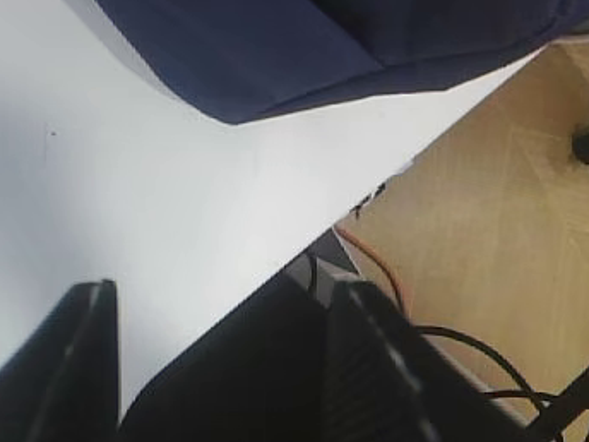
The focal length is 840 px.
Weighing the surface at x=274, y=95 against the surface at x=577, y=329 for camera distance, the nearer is the surface at x=274, y=95.
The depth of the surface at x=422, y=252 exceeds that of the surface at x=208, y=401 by 66.3 cm.
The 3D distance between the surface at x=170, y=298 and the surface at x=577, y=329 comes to 143.2 cm.
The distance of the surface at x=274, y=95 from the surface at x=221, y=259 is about 10.0 cm.
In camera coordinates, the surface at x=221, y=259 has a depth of 35.9 cm.
